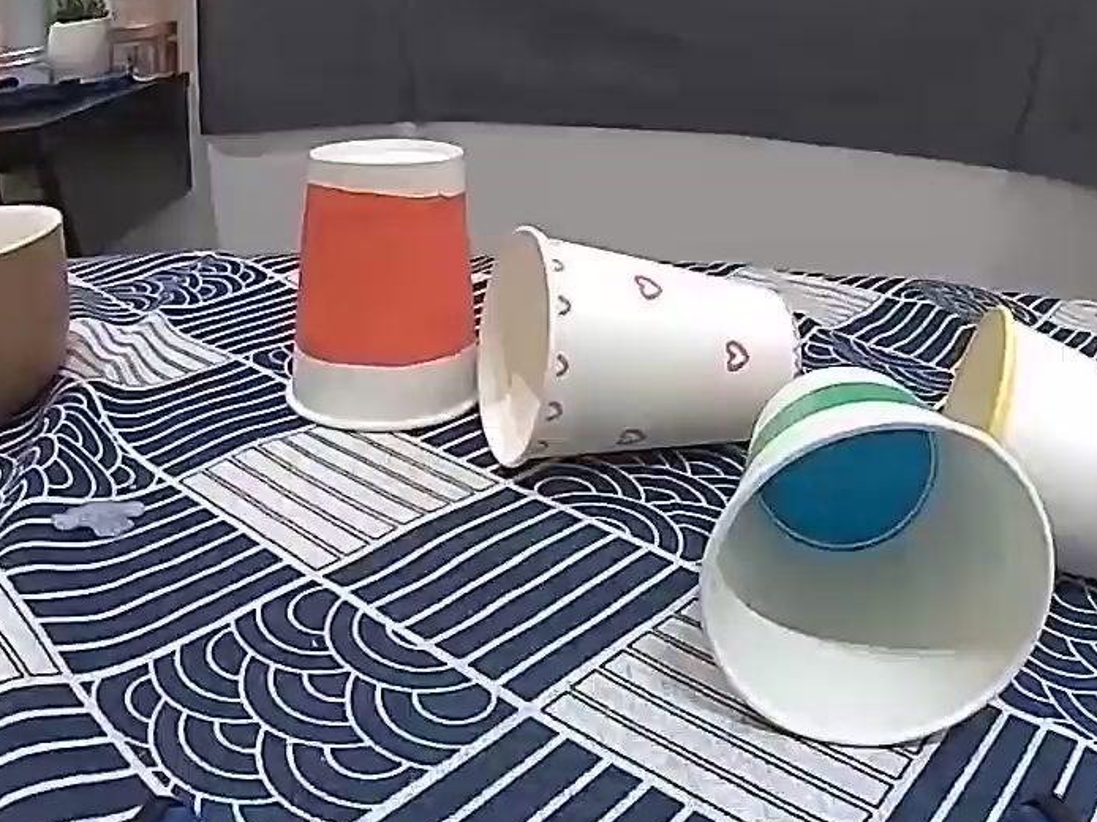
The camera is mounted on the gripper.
[request] In a mirrored copy of this image, which would be further left, the orange-banded cup seen at (384,332) or the heart-print cup seen at (596,346)?
[reply] the heart-print cup
[request] If a laser pointer's dot moved from the heart-print cup seen at (596,346) to the orange-banded cup seen at (384,332) on a screen displaying this picture, would it travel right or left?
[reply] left
